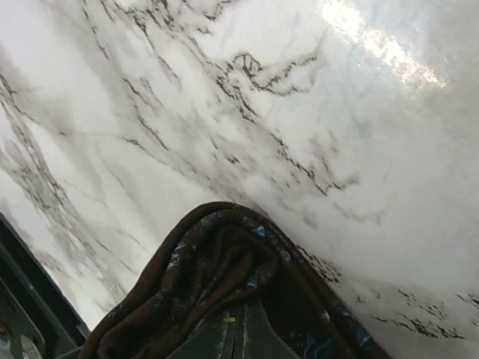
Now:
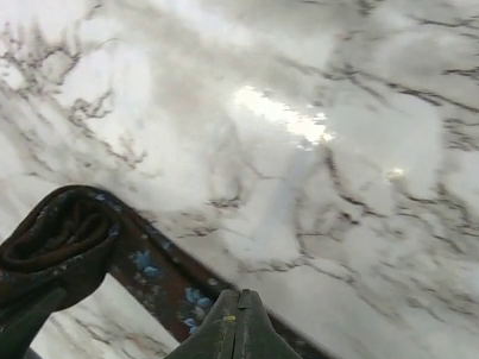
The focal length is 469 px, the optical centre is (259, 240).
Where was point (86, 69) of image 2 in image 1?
[273, 3]
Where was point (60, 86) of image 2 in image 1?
[210, 21]
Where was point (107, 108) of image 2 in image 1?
[299, 84]
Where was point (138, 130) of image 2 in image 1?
[355, 137]
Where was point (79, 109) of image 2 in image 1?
[239, 70]
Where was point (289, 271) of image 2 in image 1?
out of view
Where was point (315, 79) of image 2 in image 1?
out of view
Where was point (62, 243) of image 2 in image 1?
[194, 307]
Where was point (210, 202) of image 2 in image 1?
[470, 299]
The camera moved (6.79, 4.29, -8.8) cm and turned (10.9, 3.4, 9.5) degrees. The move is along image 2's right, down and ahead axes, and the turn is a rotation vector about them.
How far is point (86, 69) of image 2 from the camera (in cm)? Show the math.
Match in image 1: (273, 3)
Lens distortion: small
Corrected for the turn = (273, 3) rotated by (-10.9, -3.4, -9.5) degrees = (216, 109)
Parallax in x = 216 - 86 = 130 px
Pixels from centre = 216 - 259 = -43 px
Depth = (focal length × move right - pixels from centre × move ahead) / parallax = (469 × 6.79 - (-43) × (-8.8)) / 130 = (3184.51 - 378.4) / 130 = 2806.11 / 130 = 21.6 cm
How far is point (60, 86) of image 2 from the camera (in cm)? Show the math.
Match in image 1: (210, 21)
Lens distortion: small
Corrected for the turn = (210, 21) rotated by (-10.9, -3.4, -9.5) degrees = (159, 132)
Parallax in x = 159 - 60 = 99 px
Pixels from centre = 159 - 259 = -100 px
Depth = (focal length × move right - pixels from centre × move ahead) / parallax = (469 × 6.79 - (-100) × (-8.8)) / 99 = (3184.51 - 880) / 99 = 2304.51 / 99 = 23.3 cm
